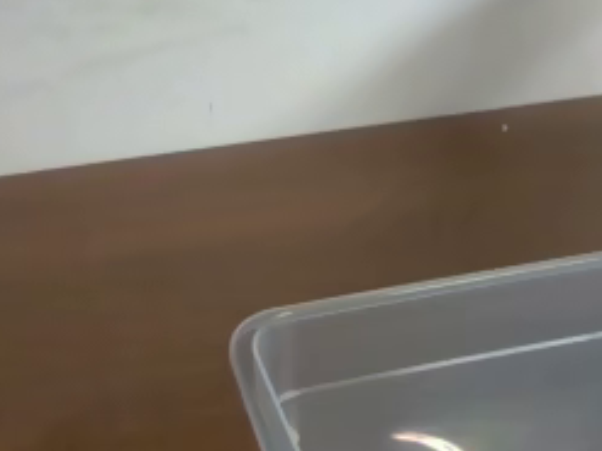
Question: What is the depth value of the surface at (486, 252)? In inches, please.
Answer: 19.5 in

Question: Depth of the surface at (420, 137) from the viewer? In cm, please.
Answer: 65.6 cm

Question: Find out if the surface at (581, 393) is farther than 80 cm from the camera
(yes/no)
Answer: No

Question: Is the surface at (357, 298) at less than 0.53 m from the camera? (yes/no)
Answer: Yes

